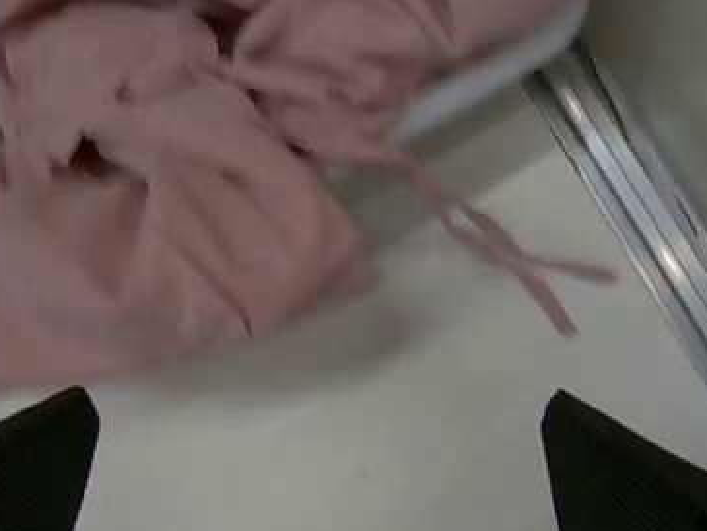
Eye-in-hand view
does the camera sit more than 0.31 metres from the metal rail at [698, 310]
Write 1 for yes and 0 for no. 1
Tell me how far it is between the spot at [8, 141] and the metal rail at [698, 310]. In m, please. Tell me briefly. Close to 0.370 metres.
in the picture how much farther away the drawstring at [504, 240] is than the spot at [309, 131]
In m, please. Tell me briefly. by 0.089 metres
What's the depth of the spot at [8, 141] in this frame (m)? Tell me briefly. 0.357 metres or so.
